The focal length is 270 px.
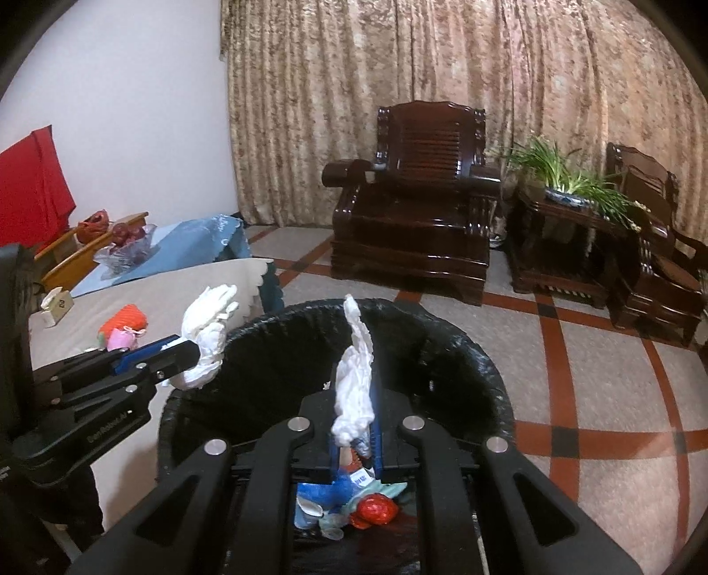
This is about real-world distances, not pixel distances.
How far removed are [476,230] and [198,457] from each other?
118.8cm

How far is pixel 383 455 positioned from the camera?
0.071 m

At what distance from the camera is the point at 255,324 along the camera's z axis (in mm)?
327

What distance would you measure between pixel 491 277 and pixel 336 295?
871mm

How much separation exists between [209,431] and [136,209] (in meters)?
2.067

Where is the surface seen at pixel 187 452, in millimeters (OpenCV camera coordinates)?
(-164, 149, 201)

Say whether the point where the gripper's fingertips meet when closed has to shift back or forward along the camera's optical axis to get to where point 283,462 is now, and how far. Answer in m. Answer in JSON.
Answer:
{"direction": "back", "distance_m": 0.066}

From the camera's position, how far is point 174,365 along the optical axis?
5.42 inches

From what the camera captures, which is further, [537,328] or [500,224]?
[500,224]

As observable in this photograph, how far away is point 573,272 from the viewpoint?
1.162 m

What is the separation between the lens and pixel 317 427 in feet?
0.275

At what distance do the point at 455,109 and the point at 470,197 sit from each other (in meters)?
0.779

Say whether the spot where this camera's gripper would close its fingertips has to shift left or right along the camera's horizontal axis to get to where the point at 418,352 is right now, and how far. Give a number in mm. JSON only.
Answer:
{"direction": "right", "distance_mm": 73}

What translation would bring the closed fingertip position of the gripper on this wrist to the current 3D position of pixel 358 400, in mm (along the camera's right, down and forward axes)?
(0, 0, -33)

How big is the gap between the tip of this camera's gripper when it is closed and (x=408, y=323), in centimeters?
19.4

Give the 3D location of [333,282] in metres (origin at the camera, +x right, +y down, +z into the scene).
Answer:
(-0.110, -0.104, 1.467)

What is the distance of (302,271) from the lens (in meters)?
1.610

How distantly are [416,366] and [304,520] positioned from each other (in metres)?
0.290

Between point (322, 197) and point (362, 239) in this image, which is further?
point (322, 197)

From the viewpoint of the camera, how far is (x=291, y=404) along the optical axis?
1.236 ft

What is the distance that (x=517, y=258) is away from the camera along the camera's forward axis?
1.276m

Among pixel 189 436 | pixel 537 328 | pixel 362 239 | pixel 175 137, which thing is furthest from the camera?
pixel 175 137

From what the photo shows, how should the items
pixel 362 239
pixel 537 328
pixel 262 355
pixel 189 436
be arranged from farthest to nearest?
pixel 362 239, pixel 537 328, pixel 262 355, pixel 189 436

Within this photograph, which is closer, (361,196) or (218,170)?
(361,196)

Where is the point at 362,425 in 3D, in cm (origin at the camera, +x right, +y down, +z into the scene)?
(0.3, 4.2, 8.6)

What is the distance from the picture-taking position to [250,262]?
22.81 inches

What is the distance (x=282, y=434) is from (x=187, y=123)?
2.627 meters
